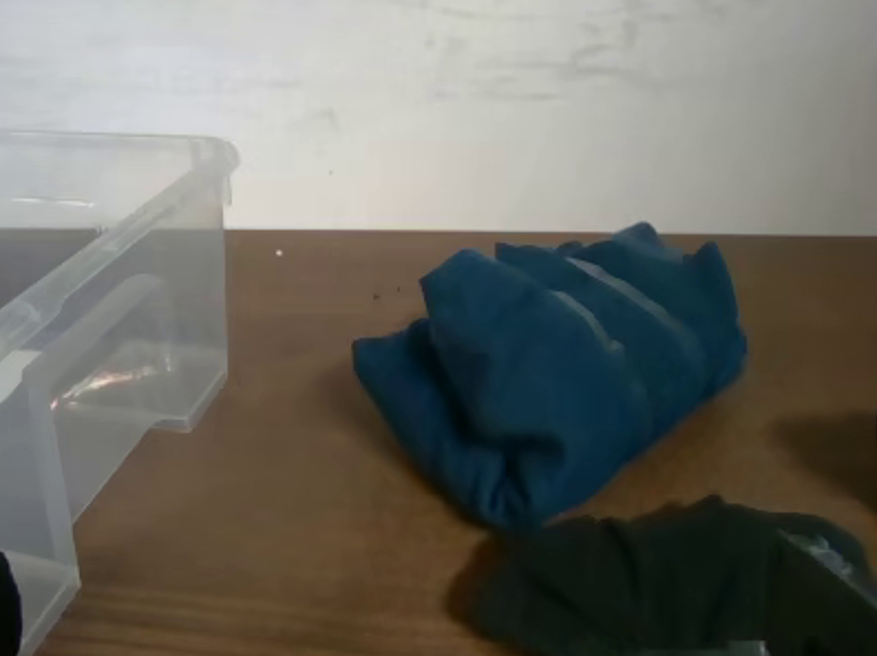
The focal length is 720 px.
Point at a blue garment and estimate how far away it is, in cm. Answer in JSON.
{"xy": [577, 339], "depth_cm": 30.5}
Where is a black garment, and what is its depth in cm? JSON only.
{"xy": [613, 588], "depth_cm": 25.6}
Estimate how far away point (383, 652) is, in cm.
27.0
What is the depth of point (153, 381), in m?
0.38
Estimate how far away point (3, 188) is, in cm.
42.0
